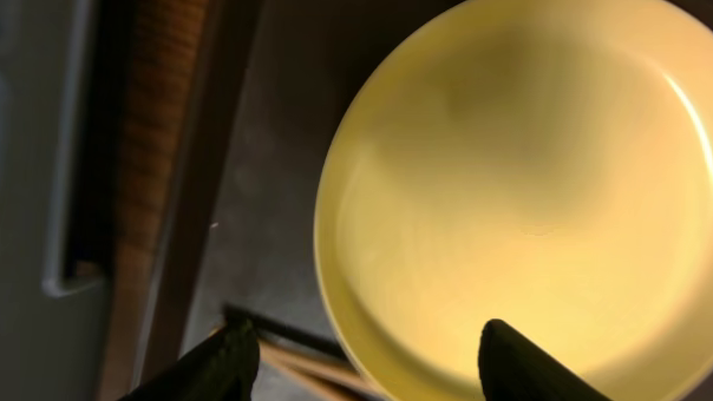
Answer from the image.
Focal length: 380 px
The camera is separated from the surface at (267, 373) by 17.3 cm.
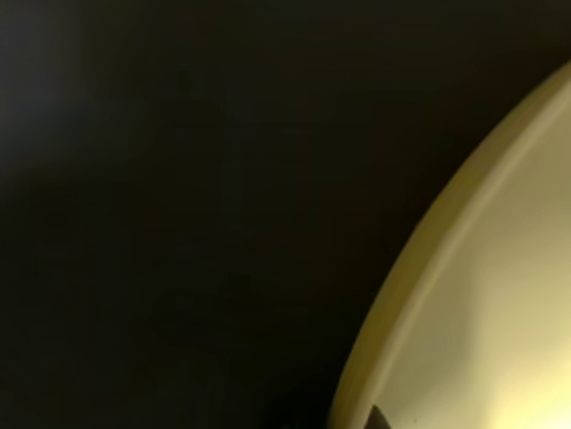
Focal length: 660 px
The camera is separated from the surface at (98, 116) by 8.0 cm.
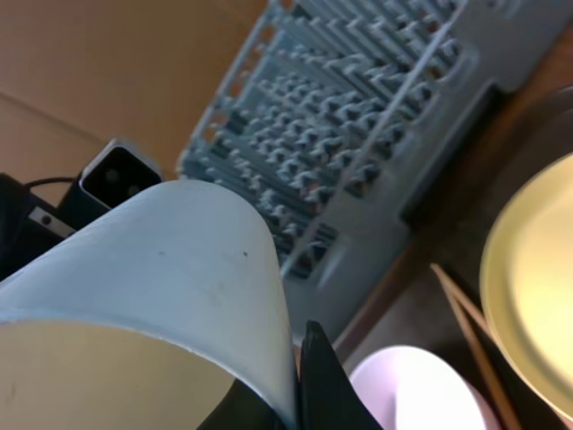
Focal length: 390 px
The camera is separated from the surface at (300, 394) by 6.7 cm.
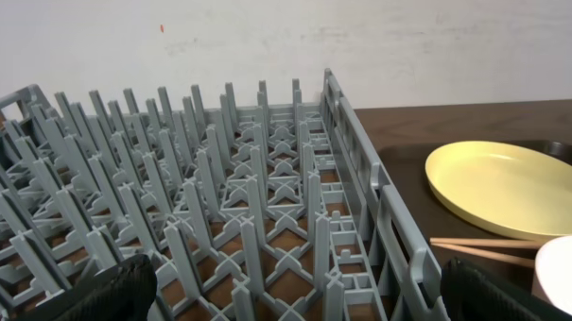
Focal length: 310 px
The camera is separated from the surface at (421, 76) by 57.8 cm.
